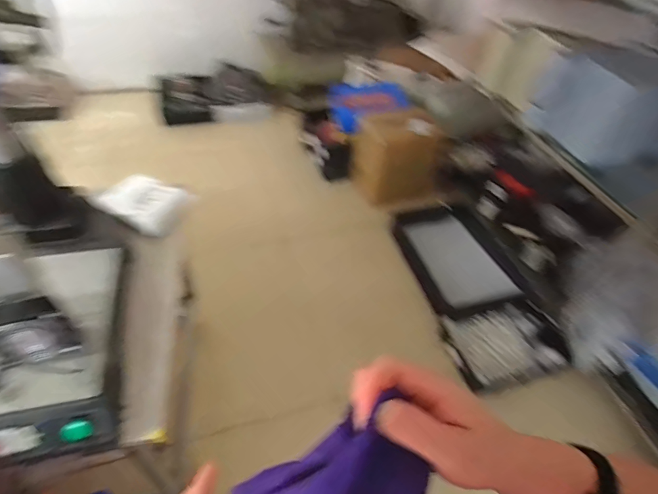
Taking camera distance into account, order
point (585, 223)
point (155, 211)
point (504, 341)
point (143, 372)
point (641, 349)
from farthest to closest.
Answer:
point (585, 223) > point (504, 341) > point (641, 349) > point (155, 211) > point (143, 372)

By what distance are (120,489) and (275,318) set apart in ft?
2.174

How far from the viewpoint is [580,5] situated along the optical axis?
86.69 inches

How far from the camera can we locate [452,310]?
172.3cm

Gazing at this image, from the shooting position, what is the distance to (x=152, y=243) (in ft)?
3.381

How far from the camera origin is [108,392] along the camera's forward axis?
0.730 metres

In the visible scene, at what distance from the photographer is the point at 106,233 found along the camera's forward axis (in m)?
0.980

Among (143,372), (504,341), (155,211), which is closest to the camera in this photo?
(143,372)

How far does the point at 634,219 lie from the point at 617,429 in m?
0.721

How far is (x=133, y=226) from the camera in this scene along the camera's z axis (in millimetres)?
1025

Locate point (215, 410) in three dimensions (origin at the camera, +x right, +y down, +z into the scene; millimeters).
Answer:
(-383, 549, 1380)

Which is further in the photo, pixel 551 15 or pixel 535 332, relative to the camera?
pixel 551 15

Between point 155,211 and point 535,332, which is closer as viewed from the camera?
point 155,211

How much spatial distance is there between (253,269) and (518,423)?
1.072 m

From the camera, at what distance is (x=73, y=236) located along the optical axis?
3.081 ft

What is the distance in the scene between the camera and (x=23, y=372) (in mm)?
672

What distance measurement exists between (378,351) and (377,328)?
7.6cm

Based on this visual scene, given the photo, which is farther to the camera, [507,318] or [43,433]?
[507,318]

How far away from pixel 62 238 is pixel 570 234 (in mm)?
1941

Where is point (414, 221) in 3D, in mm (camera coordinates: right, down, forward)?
(448, -132, 2145)

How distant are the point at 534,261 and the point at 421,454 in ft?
5.822

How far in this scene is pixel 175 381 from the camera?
135.6 cm

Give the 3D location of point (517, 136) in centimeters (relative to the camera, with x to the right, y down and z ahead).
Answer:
(101.9, -59.4, 221.3)
